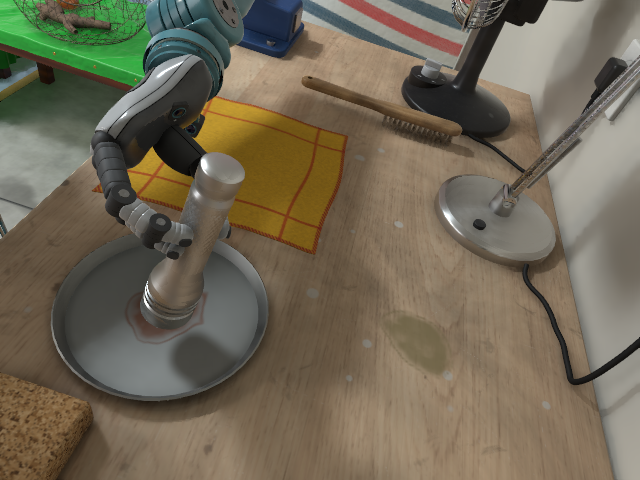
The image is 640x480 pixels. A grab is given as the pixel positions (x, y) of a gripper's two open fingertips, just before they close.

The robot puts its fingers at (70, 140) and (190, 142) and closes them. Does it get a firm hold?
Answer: Yes

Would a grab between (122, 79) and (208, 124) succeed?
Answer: Yes

